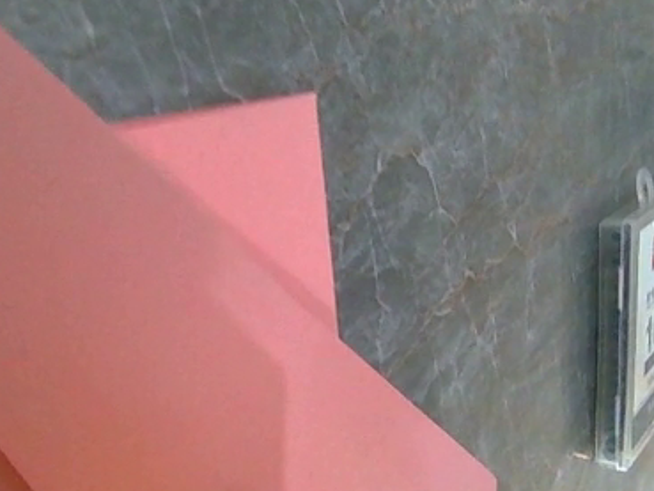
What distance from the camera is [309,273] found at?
0.11 m

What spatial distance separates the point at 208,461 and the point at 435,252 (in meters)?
0.08

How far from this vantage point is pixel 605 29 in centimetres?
22.7

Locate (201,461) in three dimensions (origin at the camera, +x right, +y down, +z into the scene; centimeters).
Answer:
(-1.6, 2.7, 8.5)

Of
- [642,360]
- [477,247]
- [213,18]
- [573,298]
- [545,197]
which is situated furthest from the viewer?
[642,360]

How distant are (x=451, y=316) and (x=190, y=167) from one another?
8.6cm

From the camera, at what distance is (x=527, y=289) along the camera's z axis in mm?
193

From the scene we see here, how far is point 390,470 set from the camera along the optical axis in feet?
0.40

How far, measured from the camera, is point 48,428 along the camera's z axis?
2.76 inches

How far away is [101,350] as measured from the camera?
0.07 m

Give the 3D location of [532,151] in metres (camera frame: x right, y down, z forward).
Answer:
(0.052, -0.024, 0.189)

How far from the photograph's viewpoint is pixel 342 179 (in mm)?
124

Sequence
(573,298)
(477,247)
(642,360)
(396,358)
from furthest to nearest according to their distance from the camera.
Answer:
(642,360) > (573,298) > (477,247) > (396,358)

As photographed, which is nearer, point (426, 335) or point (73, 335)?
point (73, 335)

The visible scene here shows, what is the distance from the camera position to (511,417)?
0.19 m

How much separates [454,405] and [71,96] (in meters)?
0.12

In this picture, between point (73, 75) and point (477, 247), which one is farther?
point (477, 247)

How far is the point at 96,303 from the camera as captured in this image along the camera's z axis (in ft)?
0.24

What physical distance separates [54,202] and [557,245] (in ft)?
0.54

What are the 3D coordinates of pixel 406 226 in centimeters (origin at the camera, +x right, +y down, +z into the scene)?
(1.5, -0.4, 14.2)

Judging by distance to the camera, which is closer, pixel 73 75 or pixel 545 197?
pixel 73 75

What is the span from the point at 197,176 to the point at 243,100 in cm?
1.8
